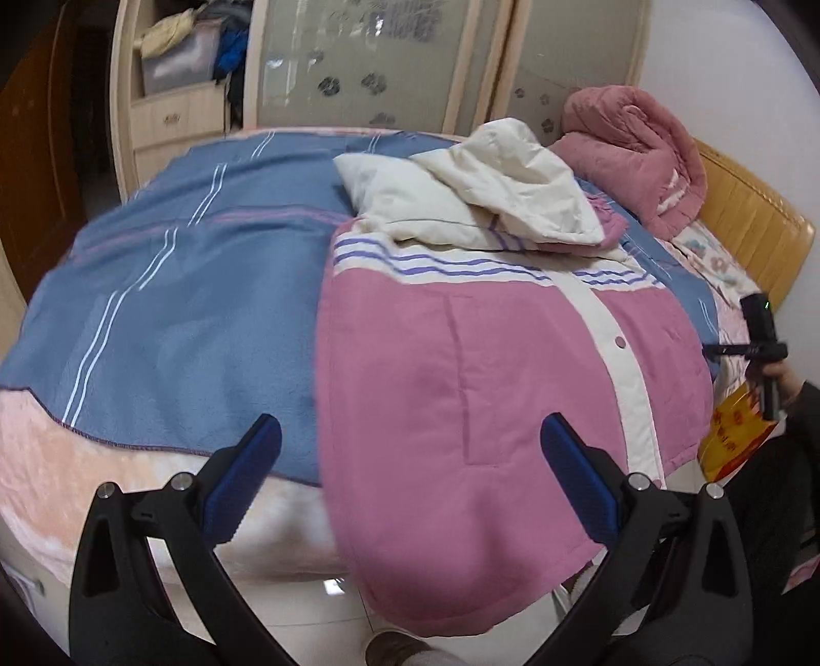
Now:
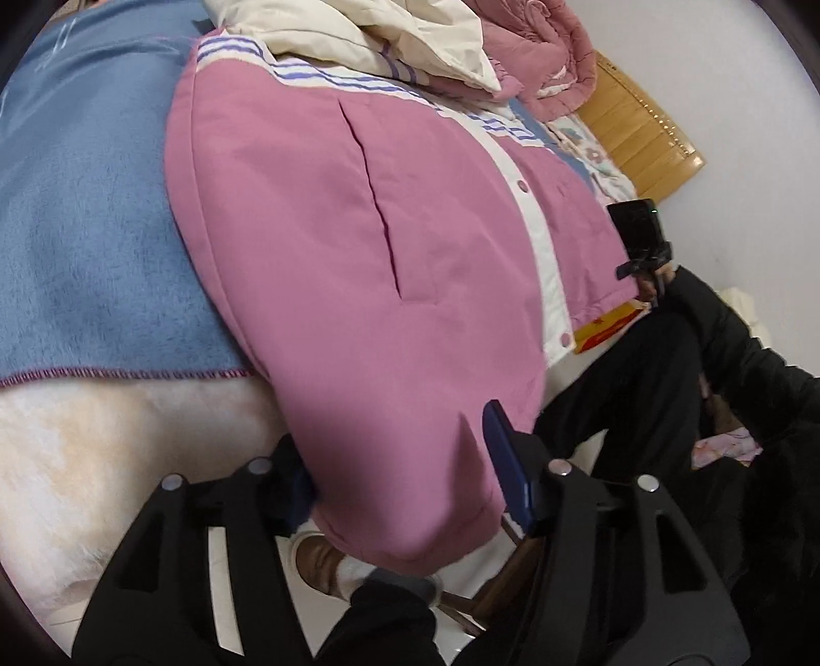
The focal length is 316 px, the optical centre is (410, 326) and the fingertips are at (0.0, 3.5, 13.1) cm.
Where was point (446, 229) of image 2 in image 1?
[520, 406]
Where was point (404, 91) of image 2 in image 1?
[507, 270]
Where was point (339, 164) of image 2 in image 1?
[435, 363]
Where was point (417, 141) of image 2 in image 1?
[508, 326]
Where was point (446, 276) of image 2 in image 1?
[511, 446]
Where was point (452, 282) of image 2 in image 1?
[516, 450]
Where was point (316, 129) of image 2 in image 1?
[422, 330]
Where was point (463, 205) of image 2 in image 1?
[543, 379]
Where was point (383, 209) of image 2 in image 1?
[465, 396]
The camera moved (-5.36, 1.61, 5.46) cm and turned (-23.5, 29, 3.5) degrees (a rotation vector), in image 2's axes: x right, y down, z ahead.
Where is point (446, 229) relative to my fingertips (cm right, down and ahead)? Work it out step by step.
Match in image 1: (520, 406)
Lens distortion: too large to triangulate
Depth ≈ 15.8 cm
Right of the camera ≈ 1.9 cm
Down from the camera ≈ -5.0 cm
Offset = (right, down, depth) - fingertips = (1.9, -5.0, 15.8) - (0.0, 3.5, 13.1) = (1.9, -8.5, 2.7) cm
Would closing now pinch that exact spot? no
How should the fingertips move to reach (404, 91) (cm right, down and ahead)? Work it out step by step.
Match in image 1: (507, 270)
Lens distortion: too large to triangulate
Depth ≈ 21.1 cm
Right of the camera ≈ -0.5 cm
Down from the camera ≈ -19.7 cm
Offset = (right, down, depth) - fingertips = (-0.5, -19.7, 21.1) - (0.0, 3.5, 13.1) = (-0.5, -23.2, 8.0) cm
Would closing now pinch that exact spot? no
